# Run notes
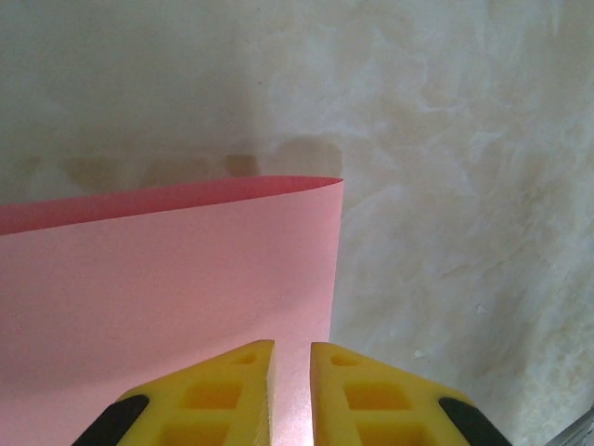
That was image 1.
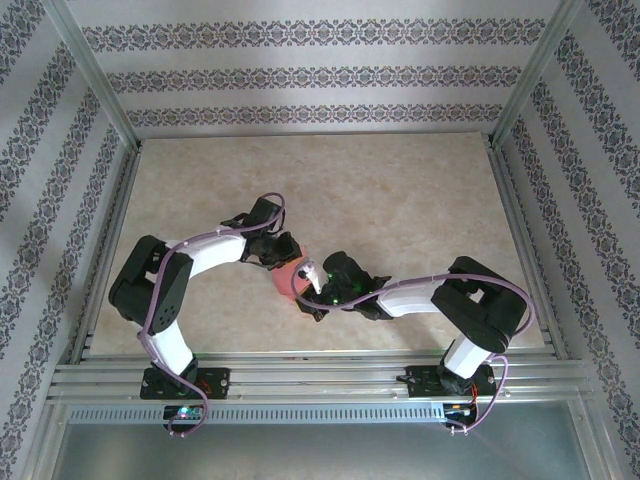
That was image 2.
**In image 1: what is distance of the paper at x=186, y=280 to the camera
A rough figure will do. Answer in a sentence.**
The camera is separated from the paper at x=186, y=280 by 3 inches.

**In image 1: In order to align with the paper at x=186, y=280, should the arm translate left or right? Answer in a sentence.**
Horizontally, the paper at x=186, y=280 is offset from the gripper to the left.

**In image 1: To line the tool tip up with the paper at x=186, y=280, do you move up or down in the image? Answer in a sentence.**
In the camera picture, the jaws need to travel toward the paper at x=186, y=280 by going up.

